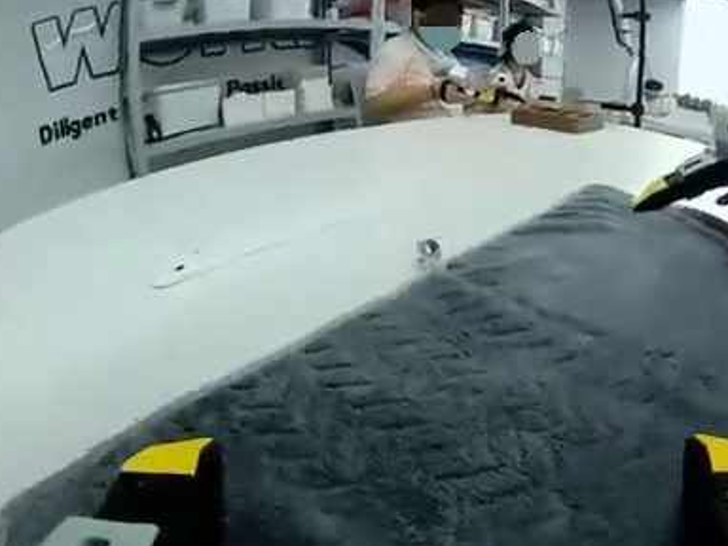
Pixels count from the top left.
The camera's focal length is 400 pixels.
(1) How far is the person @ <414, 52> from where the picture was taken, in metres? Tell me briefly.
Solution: The person @ <414, 52> is at a depth of 1.390 meters.
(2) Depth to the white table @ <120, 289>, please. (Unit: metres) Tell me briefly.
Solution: Relative to the camera, the white table @ <120, 289> sits at a depth of 0.312 meters.
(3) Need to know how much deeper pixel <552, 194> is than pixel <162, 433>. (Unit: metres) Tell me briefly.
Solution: Measured from the camera, pixel <552, 194> sits behind pixel <162, 433> by 0.292 meters.
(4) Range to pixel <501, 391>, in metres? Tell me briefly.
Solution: The depth of pixel <501, 391> is 0.180 meters.
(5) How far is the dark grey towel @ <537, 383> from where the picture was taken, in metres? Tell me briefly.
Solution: The dark grey towel @ <537, 383> appears at a camera distance of 0.181 meters.
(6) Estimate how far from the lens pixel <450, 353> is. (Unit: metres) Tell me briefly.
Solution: From where the picture was taken, pixel <450, 353> is about 0.210 meters away.
